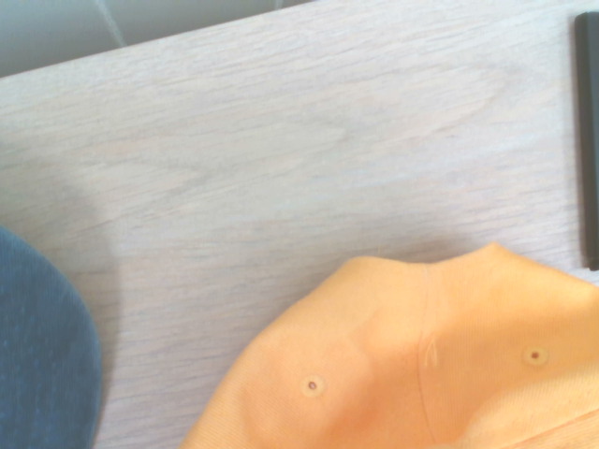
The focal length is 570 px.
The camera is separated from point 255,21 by 8.6 inches.
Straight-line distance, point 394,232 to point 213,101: 3.4 inches.
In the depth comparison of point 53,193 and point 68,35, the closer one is point 53,193.
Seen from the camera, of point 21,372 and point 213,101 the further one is point 213,101.
